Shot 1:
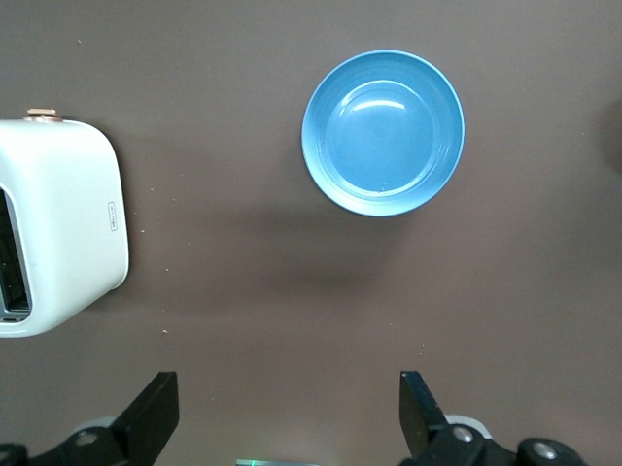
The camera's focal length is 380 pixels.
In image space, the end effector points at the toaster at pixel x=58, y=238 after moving up.
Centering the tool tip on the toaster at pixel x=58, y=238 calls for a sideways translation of 10 in left.
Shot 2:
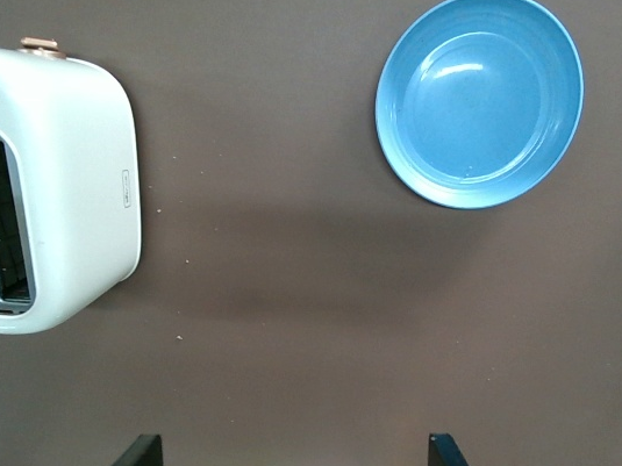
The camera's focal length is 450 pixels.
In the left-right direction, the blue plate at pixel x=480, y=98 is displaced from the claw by 6 in right.
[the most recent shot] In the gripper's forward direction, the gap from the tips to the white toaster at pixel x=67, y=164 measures 8 in.
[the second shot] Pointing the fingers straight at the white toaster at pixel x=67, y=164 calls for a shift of 8 in left and 5 in up.
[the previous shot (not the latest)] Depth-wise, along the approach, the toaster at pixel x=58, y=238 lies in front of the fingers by 9 in.
